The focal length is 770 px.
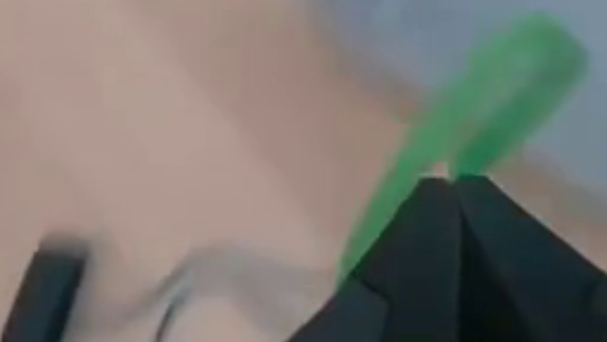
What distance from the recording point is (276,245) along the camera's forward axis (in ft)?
1.114

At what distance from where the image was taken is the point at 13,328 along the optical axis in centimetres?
32.5

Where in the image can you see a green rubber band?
[461,124]

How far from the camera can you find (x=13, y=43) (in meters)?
0.365

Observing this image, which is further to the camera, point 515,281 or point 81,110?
point 81,110

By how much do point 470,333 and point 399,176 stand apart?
0.256 meters

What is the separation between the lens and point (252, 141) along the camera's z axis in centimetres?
34.9

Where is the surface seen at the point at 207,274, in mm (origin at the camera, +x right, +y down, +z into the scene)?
(-40, 43, 339)

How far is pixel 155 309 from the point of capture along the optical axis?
0.339 m

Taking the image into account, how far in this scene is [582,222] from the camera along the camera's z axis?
0.330 meters

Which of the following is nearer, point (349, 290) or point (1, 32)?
point (349, 290)

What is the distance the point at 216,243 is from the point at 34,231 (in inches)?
3.16

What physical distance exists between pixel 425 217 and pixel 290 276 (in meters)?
0.252

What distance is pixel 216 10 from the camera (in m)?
0.361

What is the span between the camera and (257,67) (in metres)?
0.355

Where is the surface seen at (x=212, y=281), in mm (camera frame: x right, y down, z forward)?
(-38, 46, 339)

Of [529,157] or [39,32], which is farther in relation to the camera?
[39,32]
